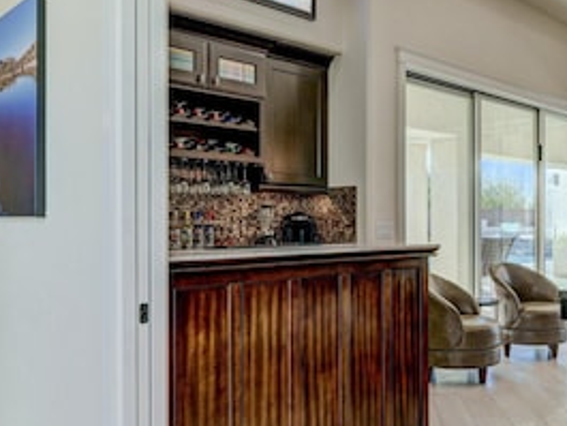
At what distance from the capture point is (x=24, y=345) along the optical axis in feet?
8.35

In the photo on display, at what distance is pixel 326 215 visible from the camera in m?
4.69

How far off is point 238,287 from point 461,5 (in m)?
4.09

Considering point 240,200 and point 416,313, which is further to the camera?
point 240,200

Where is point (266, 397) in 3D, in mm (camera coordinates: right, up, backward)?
(-50, -694, -2331)

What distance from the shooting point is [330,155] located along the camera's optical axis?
4.71 meters

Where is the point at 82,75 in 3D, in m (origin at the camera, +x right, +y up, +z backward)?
(-0.62, 0.43, -2.08)

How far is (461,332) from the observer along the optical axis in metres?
4.23

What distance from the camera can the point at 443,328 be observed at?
4270 millimetres

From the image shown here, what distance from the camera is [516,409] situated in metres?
3.71

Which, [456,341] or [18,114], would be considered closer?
[18,114]

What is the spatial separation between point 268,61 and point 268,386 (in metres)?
2.69

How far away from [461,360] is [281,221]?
1.64 m

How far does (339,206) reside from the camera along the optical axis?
4.65 metres

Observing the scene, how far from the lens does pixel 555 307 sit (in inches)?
199

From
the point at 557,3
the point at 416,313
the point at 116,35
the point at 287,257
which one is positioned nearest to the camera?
the point at 116,35

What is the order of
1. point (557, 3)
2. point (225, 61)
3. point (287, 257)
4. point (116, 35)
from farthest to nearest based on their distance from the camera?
point (557, 3) > point (225, 61) > point (287, 257) > point (116, 35)

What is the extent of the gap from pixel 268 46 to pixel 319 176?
3.30 ft

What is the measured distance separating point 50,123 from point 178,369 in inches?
38.1

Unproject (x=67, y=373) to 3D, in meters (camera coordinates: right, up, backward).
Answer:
(-0.70, -0.54, -2.18)

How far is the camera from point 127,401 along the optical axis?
73.7 inches

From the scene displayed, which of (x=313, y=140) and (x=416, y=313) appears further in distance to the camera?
(x=313, y=140)

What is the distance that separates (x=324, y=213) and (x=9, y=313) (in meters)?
2.49
